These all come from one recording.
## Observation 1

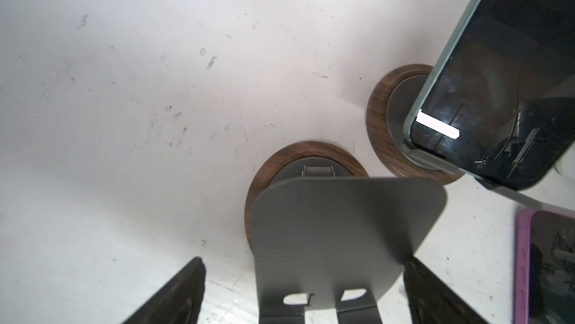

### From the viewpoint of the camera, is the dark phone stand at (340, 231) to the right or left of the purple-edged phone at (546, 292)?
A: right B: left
B

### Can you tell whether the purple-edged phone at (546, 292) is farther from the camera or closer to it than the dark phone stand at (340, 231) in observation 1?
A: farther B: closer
A

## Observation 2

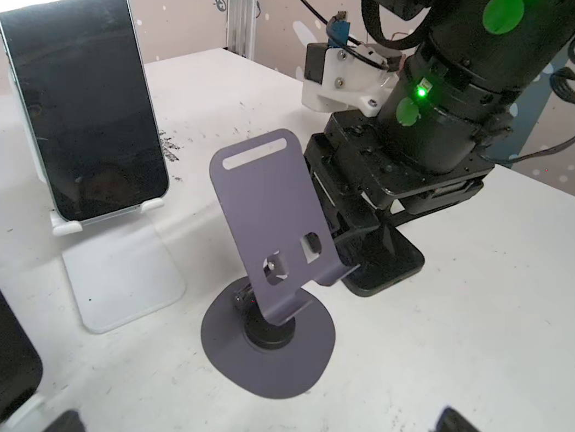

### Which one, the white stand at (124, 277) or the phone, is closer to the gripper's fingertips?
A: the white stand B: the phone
A

